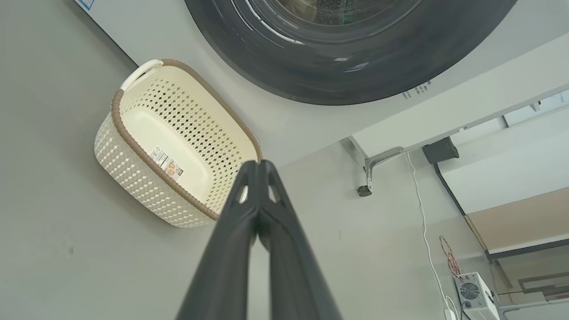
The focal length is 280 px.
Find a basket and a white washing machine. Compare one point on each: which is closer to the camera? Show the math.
Basket: pixel (176, 143), depth: about 59.4 cm
White washing machine: pixel (327, 20), depth: about 45.1 cm
Comparison: 45.1 < 59.4
Answer: white washing machine
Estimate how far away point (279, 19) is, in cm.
45.9
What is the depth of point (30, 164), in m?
0.385
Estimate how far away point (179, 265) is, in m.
0.480
